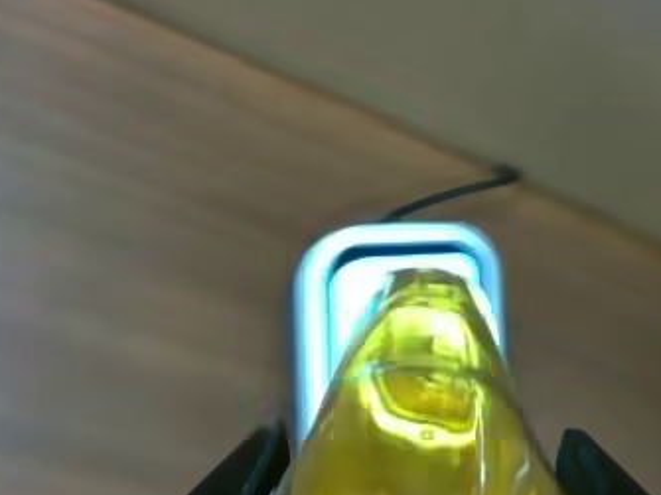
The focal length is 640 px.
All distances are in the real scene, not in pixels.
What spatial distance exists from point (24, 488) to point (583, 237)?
332mm

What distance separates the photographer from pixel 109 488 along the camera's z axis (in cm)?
29.1

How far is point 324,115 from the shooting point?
0.383 m

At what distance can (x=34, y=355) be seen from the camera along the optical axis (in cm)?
30.1

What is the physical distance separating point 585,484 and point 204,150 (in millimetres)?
307

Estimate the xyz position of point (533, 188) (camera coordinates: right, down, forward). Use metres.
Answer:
(0.134, -0.039, 0.406)

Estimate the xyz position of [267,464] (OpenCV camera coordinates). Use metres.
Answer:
(-0.008, 0.028, 0.085)

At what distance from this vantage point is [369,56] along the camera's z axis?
0.348 m

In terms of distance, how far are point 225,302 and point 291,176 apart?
0.081 meters

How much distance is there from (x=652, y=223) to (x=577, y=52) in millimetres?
162

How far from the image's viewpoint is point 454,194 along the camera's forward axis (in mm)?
389

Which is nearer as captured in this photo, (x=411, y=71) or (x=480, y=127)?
(x=411, y=71)

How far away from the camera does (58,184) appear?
32.9 centimetres

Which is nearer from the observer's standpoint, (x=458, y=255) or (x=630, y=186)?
(x=458, y=255)

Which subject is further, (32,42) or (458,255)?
(32,42)

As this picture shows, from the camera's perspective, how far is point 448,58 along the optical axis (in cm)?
32.9

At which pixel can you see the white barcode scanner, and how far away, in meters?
(324,267), 0.254 meters

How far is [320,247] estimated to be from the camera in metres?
0.255

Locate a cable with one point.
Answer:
[448, 194]
